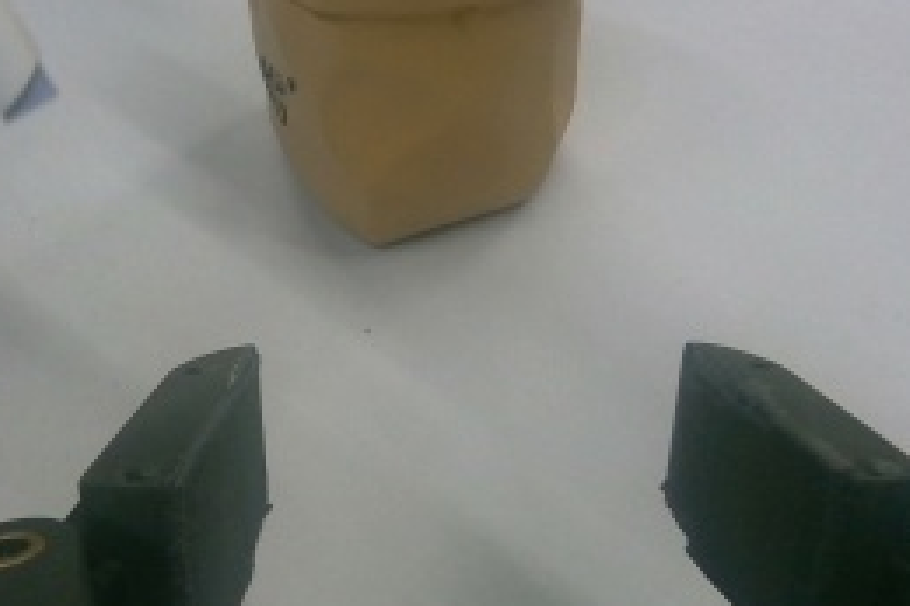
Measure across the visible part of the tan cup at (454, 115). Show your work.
True span ≈ 6.6 cm
Endpoints: (274, 115), (568, 115)
Span in the image = 568 - 274 = 294 px
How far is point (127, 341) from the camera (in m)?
0.17
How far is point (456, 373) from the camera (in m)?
0.17
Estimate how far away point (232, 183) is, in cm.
20.0
